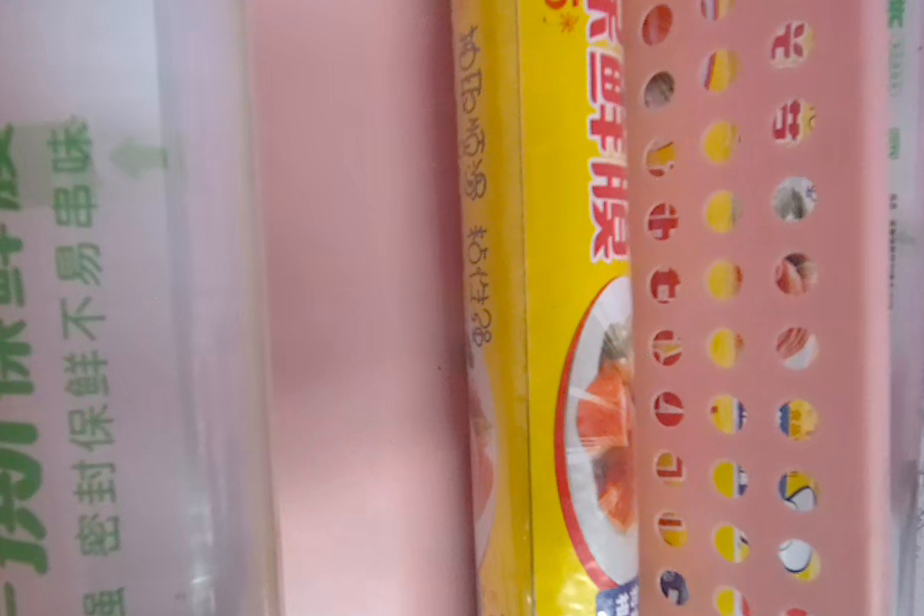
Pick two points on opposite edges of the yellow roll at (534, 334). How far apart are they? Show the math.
True size ≈ 3.8 cm
Opposite edges: (468, 337), (629, 331)
Size in pixels = √((629 - 468)² + (337 - 331)²) = 161 px
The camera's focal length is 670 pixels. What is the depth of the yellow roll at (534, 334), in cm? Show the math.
Depth = focal length · true size / size in pixels = 670 · 3.8 / 161 = 15.8 cm
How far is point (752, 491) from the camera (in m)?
0.16
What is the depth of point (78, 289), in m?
0.09
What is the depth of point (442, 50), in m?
0.17
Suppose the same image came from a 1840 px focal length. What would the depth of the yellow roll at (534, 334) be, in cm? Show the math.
Depth = focal length · true size / size in pixels = 1840 · 3.8 / 161 = 43.4 cm
